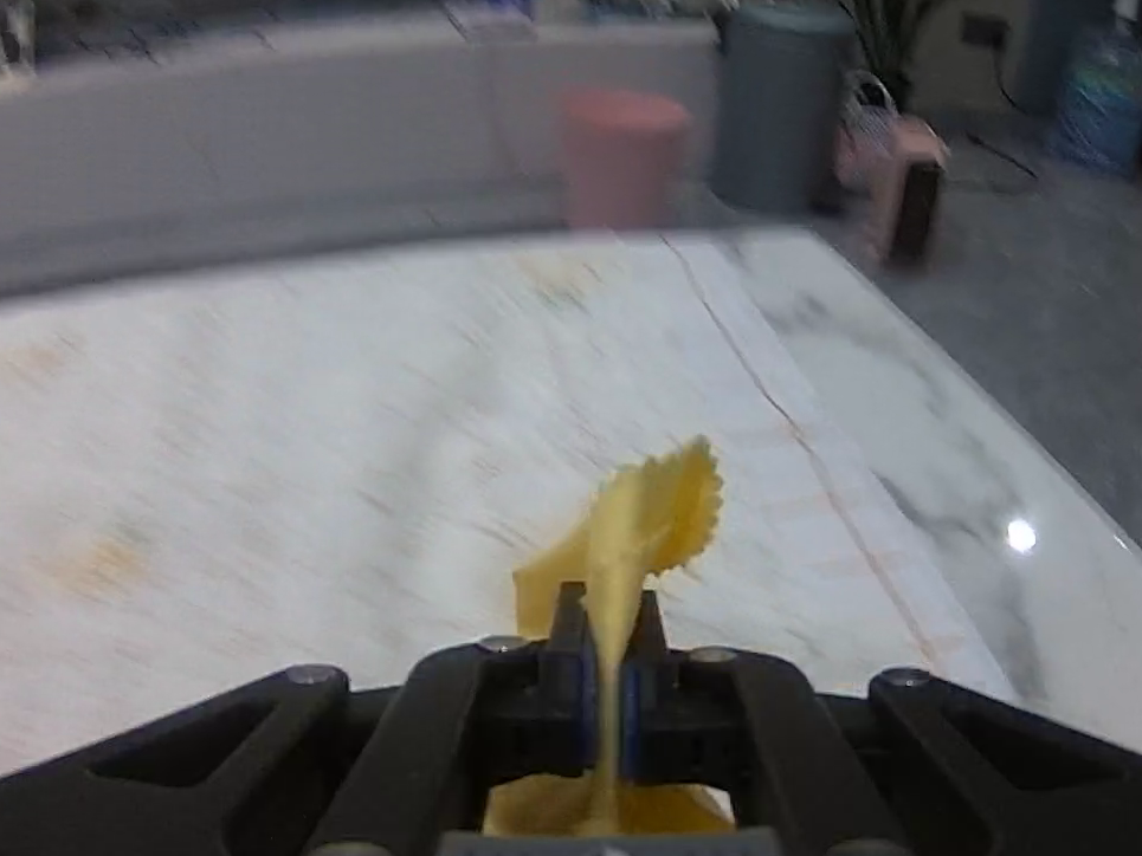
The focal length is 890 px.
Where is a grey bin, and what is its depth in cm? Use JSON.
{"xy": [787, 53], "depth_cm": 148.4}
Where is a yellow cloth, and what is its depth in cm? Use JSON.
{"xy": [649, 523], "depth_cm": 12.1}
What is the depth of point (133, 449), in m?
0.366
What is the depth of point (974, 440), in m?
0.427
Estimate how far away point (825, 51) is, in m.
1.483
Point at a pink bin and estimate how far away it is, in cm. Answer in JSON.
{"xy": [623, 144], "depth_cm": 134.3}
